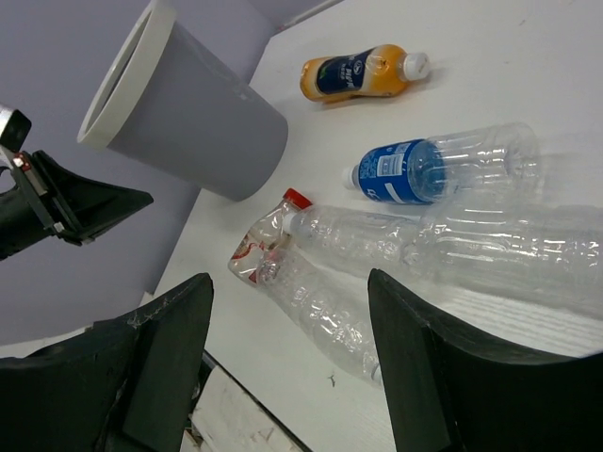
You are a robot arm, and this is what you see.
How should I move, left or right, to get my gripper in line with the bottle at pixel (382, 71)? Answer in a sentence.

Relative to the gripper, the bottle at pixel (382, 71) is on the right.

How far is the bottle at pixel (382, 71) beyond where the jaws currently end, along the gripper axis? Answer in a sentence.

Along where the gripper points, the separation between its tips and the bottle at pixel (382, 71) is 14.4 inches.

